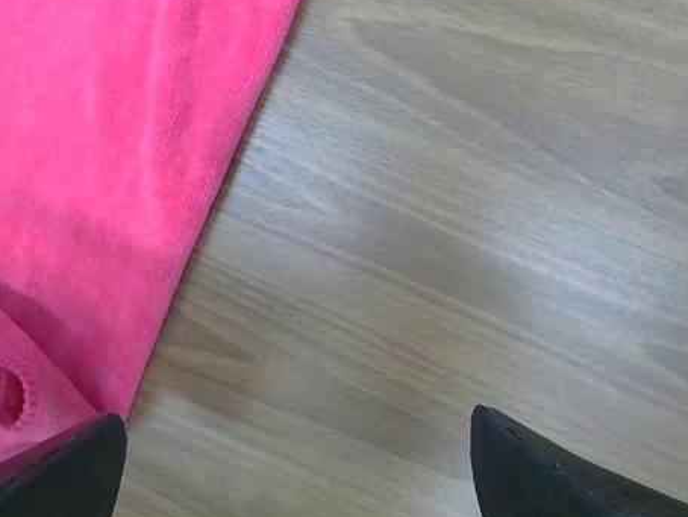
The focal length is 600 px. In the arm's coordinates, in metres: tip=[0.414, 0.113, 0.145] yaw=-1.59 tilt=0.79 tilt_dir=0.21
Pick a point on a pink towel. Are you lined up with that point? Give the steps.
Pink towel: pixel (93, 100)
Spot straight below the gripper: (364, 363)
Gap right in the image ≈ -0.117 m
Gap up in the image ≈ 0.116 m
Image right, in the arm's axes = (cos(yaw), sin(yaw)) = (cos(-1.59), sin(-1.59)) = (-0.019, -1.000)
Image up, in the arm's axes = (-sin(yaw), cos(yaw)) = (1.000, -0.019)
Move = gap right · image right + gap up · image up = -0.117 · (-0.019, -1.000) + 0.116 · (1.000, -0.019) = (0.118, 0.115) m
Target = tip + move = (0.414, 0.113) + (0.118, 0.115) = (0.532, 0.228) m
Distance to move = √(0.118² + 0.115²) = 0.165 m
Lined up (within 0.02 m)? 0.165 ≥ 0.02, so no
